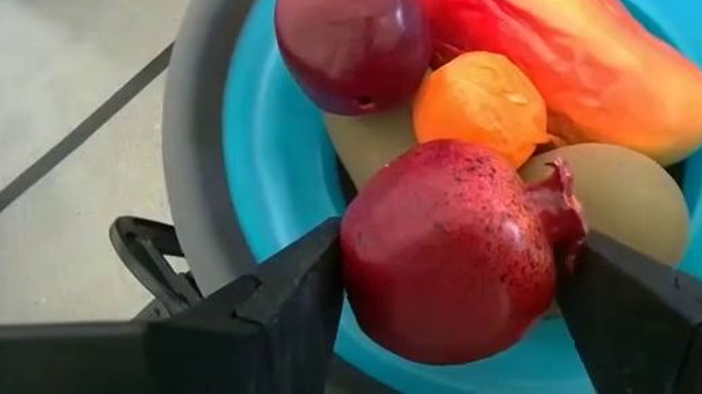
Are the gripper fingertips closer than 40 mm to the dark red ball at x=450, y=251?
yes
